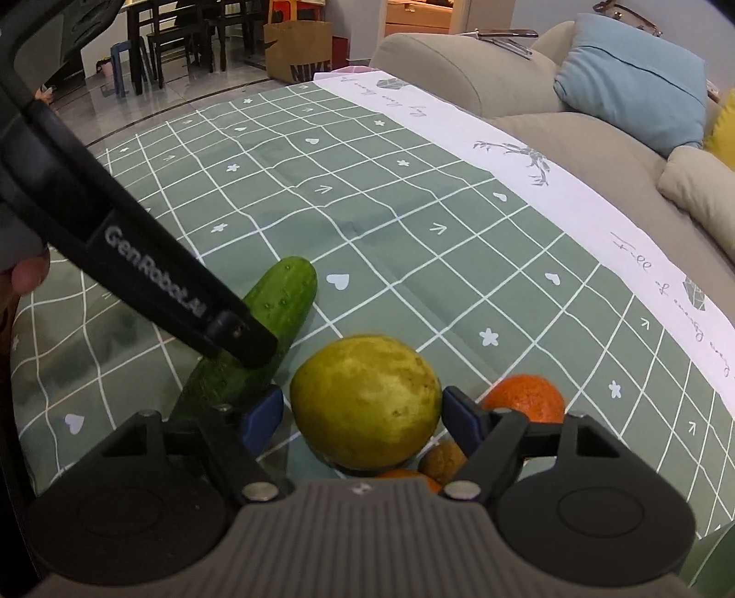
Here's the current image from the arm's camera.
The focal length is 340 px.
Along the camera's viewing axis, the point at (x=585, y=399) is 19.1 centimetres out.
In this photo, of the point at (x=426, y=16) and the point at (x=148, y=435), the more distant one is the point at (x=426, y=16).
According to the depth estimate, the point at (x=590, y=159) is 43.0 centimetres from the camera.
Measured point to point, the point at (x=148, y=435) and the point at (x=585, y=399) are 23.8 centimetres apart.
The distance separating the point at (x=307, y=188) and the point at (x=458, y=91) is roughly 43.0 centimetres.
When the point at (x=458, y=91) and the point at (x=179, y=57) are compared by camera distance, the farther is the point at (x=179, y=57).
